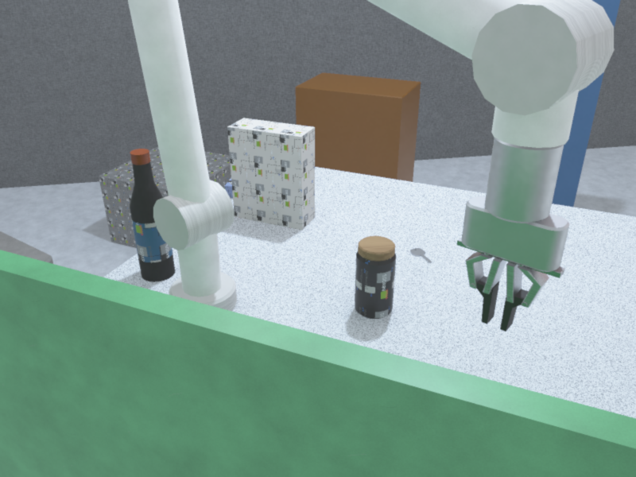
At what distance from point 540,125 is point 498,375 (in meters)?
0.45

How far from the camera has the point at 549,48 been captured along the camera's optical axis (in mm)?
426

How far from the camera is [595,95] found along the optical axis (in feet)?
7.95

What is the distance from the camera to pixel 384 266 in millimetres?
877

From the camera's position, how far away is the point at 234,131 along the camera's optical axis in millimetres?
1158

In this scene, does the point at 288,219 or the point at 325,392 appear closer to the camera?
the point at 325,392

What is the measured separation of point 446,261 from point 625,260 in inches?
13.22

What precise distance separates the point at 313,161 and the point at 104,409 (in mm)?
831

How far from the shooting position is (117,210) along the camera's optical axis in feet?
9.27

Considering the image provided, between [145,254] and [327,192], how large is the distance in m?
0.51

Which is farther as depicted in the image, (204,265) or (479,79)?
(204,265)

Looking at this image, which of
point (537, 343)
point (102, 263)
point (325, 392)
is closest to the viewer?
point (325, 392)

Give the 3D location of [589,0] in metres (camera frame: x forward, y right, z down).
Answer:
(0.474, 0.222, -0.194)

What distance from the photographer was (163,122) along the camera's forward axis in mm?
802

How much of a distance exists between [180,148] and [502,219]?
477 millimetres

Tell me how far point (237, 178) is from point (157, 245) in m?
0.27

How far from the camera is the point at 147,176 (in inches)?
37.46

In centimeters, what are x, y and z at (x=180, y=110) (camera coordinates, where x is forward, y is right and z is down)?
(79.8, -18.9, -17.5)

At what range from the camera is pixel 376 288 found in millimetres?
893

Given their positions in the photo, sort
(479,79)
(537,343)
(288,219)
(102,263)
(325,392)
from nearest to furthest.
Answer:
1. (325,392)
2. (479,79)
3. (537,343)
4. (288,219)
5. (102,263)

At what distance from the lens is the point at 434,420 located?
0.30m

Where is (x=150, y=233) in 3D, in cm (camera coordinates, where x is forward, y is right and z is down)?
(98.1, -28.3, -0.9)
